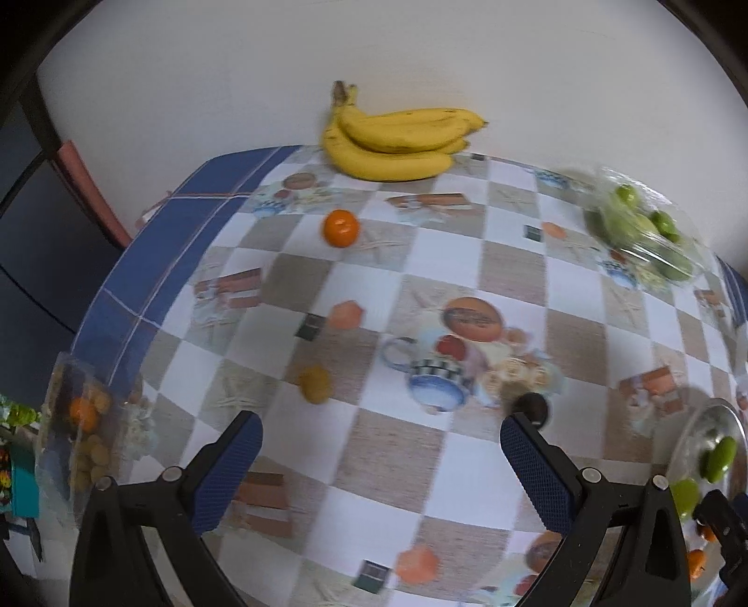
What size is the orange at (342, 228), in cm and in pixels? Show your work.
Real span ≈ 3.3 cm
Edges: (323, 225), (358, 232)
Span in pixels = √((358 - 323)² + (232 - 225)²) = 36 px
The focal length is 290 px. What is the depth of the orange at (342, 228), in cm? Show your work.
Distance = focal length × real span / span in pixels = 290 × 3.3 / 36 = 26.6 cm
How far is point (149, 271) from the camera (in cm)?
31.1
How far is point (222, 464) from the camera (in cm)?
7.2
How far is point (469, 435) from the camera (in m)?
0.184
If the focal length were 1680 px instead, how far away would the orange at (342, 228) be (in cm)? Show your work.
Distance = focal length × real span / span in pixels = 1680 × 3.3 / 36 = 154.0 cm
